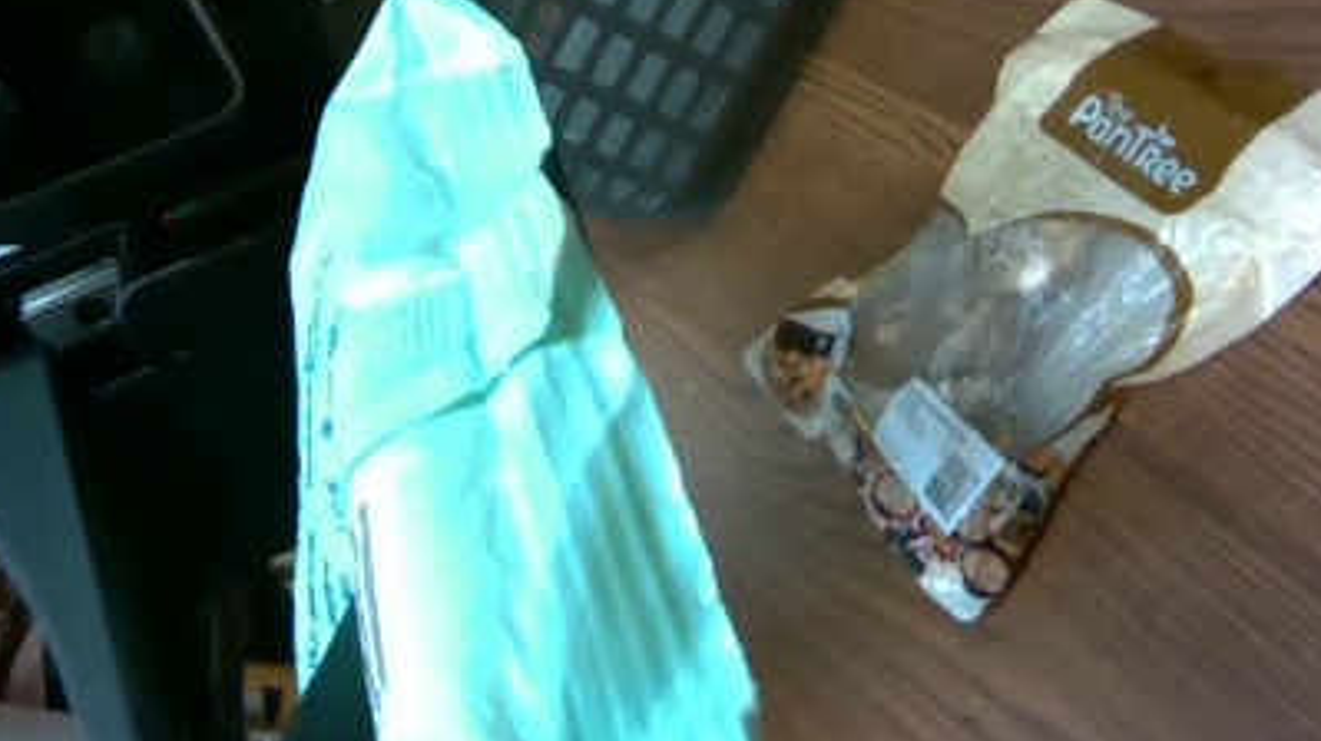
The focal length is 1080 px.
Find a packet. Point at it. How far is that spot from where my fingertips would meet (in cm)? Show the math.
Where the fingertips would meet: pixel (529, 622), depth ≈ 9.5 cm
Packet: pixel (1170, 180), depth ≈ 38.2 cm
Ahead = object depth − fingertip depth = 38.2 − 9.5 = 28.7 cm
Right of the fingertips ≈ 22.9 cm
Down from the fingertips ≈ -5.2 cm
Straight-line distance = √(ahead² + right² + down²) = √(28.7² + 22.9² + (-5.2)²) = 37.1 cm
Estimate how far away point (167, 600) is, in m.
0.162
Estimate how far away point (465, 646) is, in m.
0.064
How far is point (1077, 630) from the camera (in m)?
0.378
